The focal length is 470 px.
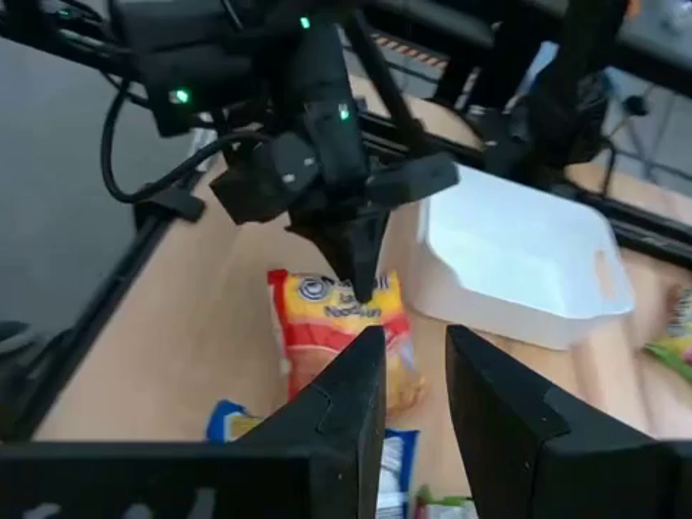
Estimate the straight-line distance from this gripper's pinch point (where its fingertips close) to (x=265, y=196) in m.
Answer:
0.173

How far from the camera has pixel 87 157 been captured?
5.026ft

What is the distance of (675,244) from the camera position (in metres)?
0.595

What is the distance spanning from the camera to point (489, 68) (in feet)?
2.514

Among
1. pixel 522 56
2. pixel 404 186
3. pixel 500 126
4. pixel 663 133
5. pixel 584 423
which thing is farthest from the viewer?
pixel 663 133

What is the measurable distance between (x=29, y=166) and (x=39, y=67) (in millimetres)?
541

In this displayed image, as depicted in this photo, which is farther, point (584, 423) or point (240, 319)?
point (240, 319)

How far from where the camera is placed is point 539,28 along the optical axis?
2.302 feet

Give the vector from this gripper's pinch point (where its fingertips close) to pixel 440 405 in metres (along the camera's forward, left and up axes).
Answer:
(0.271, -0.060, -0.101)

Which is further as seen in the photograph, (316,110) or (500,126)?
(500,126)

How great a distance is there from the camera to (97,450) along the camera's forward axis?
0.119 feet

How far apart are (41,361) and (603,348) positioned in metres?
0.488

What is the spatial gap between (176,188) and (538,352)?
378 mm

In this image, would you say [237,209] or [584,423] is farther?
[237,209]

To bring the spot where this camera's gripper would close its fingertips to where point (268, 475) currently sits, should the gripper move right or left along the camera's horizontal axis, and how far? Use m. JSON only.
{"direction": "left", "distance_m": 0.023}

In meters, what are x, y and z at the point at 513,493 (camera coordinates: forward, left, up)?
(0.067, -0.025, -0.035)

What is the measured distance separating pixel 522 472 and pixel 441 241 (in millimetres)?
441

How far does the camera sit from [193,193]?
1.509 feet

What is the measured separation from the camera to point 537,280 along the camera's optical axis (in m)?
0.493

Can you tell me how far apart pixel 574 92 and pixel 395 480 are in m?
0.397

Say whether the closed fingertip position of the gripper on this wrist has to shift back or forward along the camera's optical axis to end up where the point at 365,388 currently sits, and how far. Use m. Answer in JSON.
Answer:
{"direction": "back", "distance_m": 0.034}

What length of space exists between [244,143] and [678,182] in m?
3.048

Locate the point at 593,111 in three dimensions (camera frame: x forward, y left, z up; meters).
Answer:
(0.470, -0.257, 0.154)

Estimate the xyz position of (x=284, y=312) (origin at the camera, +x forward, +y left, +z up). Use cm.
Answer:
(30.8, 3.9, -3.4)

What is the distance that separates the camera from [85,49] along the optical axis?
546 millimetres

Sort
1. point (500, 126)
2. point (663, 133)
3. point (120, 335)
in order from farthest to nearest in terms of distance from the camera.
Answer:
point (663, 133) > point (500, 126) > point (120, 335)

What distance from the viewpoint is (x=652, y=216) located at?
2.059ft
